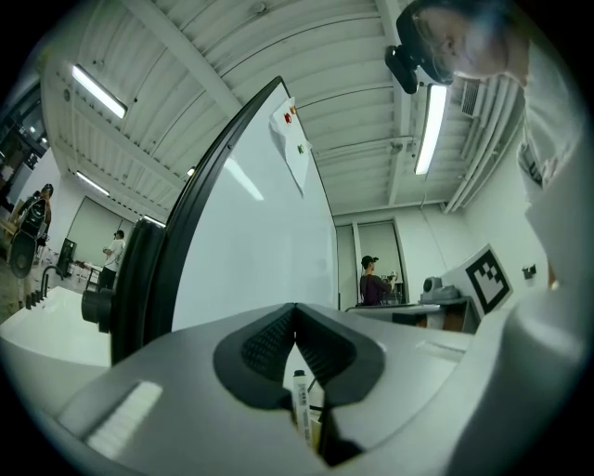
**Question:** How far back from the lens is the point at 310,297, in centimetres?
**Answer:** 33.0 cm

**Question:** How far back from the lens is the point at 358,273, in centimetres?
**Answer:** 192.7 cm

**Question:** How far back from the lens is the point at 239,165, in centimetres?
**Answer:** 12.8 cm

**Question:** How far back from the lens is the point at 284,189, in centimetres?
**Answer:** 22.6 cm

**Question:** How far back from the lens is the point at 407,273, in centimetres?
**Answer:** 162.8 cm

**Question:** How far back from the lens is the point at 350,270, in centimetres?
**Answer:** 201.7 cm

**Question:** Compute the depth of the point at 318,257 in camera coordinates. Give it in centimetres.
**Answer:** 43.5 cm

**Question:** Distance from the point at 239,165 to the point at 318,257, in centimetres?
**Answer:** 35.9 cm

